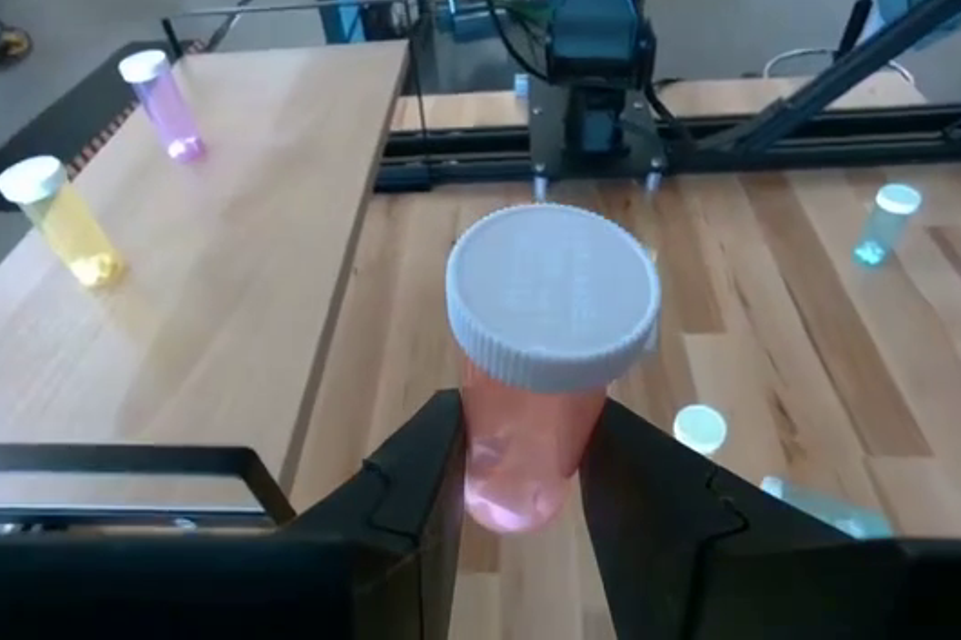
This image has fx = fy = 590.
If the picture were reflected across its vertical centre line, is the orange-pink medicine bottle at <552, 276> then to the left or right of the yellow bottle at <35, 187>?
Answer:
Left
Poking the pink bottle at <144, 67> so it moves away from the image's vertical centre line: right or left side?
Answer:
Right
Which way should a wrist camera swing, left or right, to re-center its view from the orange-pink medicine bottle at <552, 276> to the yellow bottle at <35, 187>?
Answer:
Left
